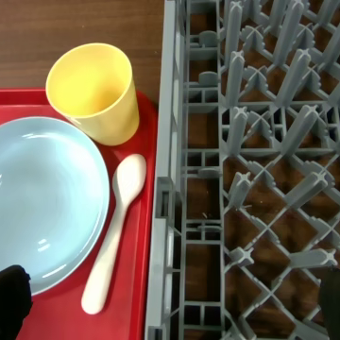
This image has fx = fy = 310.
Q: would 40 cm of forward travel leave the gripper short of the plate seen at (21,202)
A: No
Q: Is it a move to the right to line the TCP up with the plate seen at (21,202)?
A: No
